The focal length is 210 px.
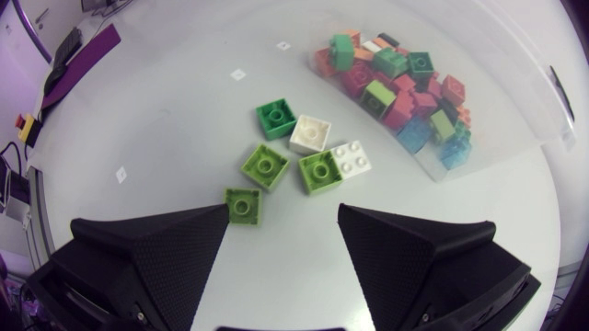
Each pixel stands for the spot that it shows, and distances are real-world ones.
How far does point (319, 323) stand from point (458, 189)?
0.219m

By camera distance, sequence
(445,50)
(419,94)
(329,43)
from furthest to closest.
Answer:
1. (329,43)
2. (419,94)
3. (445,50)

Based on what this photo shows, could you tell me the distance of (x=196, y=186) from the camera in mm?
197

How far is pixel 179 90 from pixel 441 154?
32.1 centimetres

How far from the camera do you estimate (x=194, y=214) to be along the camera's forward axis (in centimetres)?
7.2

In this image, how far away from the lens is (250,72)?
25.7 cm

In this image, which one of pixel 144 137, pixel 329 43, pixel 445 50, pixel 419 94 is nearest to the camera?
pixel 445 50

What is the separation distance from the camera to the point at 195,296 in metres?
0.065

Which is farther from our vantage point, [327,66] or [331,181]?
[327,66]

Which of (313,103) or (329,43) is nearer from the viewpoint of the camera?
(329,43)

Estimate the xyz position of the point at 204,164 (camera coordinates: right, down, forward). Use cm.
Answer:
(-8.4, 0.9, 20.6)

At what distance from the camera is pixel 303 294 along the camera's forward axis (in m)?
0.156

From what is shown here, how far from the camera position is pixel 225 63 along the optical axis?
0.871 feet

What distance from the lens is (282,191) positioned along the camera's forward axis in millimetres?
195

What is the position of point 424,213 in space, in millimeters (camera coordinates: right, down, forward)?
(148, 63, 183)

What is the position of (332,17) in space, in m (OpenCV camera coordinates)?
(0.044, -0.128, 0.162)

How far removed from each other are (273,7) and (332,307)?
0.468 metres

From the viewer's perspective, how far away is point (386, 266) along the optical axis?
0.199 ft

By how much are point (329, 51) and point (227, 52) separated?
0.155 meters

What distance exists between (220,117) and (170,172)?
84 millimetres

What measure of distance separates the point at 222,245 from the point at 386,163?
185 millimetres

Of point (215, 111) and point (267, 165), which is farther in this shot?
point (215, 111)

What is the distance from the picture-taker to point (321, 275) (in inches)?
6.44
